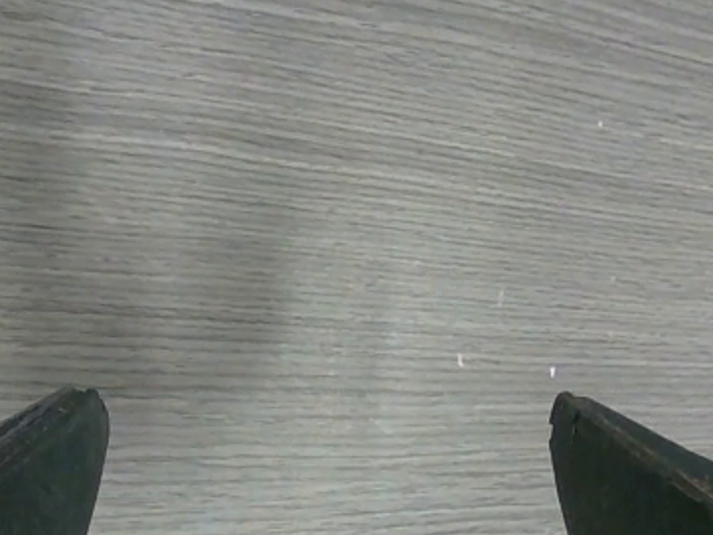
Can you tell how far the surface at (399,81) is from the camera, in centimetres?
21.5 cm
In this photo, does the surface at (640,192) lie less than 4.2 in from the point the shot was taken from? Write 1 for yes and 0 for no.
0
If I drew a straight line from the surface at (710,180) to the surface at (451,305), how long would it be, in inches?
4.2 in
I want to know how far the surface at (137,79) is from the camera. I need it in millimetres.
187 mm
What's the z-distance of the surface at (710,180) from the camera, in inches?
10.4 in
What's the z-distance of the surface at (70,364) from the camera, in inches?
7.3 in
